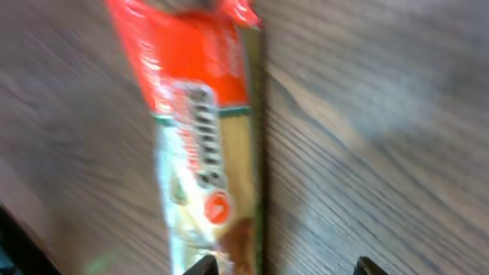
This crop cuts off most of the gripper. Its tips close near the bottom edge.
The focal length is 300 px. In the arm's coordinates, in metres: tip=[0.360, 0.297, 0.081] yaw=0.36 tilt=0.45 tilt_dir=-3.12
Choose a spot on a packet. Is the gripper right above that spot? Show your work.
Packet: at (190, 42)
Where the gripper would land: (349, 186)
Error right in the image ≈ -0.071 m
Error up in the image ≈ 0.076 m
Image right, in the arm's axes = (cos(yaw), sin(yaw)) = (cos(0.36), sin(0.36)) = (0.936, 0.352)
Image up, in the arm's axes = (-sin(yaw), cos(yaw)) = (-0.352, 0.936)
Move = error right * image right + error up * image up = -0.071 * (0.936, 0.352) + 0.076 * (-0.352, 0.936) = (-0.093, 0.046) m
Goal = tip + move = (0.360, 0.297) + (-0.093, 0.046) = (0.267, 0.343) m
Distance to move = sqrt((-0.093)^2 + 0.046^2) = 0.104 m
Lined up (within 0.02 m)? 0.104 >= 0.02, so no
